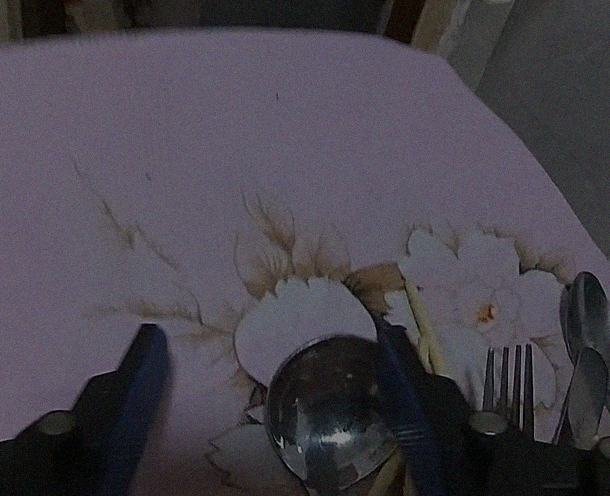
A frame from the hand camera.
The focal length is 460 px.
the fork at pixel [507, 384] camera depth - 15.2 cm.
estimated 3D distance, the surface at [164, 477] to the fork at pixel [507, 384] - 12.0 cm.
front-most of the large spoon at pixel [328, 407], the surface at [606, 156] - The large spoon at pixel [328, 407].
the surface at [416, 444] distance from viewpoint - 8.6 cm.
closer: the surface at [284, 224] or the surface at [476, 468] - The surface at [476, 468].
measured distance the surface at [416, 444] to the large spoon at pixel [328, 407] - 4.1 cm.
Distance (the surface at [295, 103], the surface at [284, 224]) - 8.2 cm.
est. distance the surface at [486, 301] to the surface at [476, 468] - 11.8 cm.
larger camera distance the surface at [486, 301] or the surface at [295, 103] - The surface at [295, 103].
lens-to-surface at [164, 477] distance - 11.1 cm.
